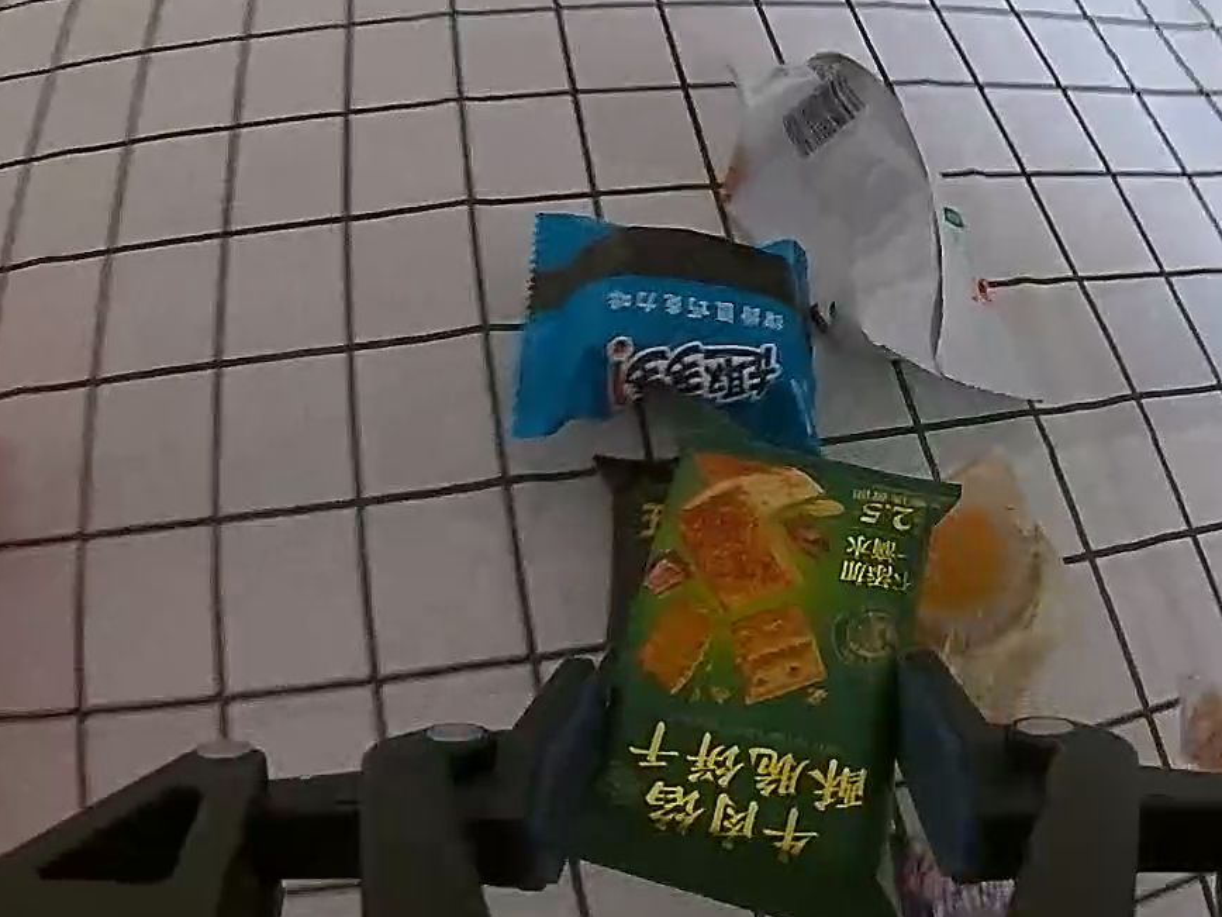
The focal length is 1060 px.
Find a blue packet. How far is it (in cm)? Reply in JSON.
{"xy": [631, 313], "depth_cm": 24.3}
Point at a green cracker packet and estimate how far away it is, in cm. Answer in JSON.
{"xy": [748, 765], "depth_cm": 13.9}
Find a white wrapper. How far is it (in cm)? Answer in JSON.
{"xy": [827, 173], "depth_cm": 29.9}
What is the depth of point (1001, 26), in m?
0.398
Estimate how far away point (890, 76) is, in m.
0.364
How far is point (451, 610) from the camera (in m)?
0.237
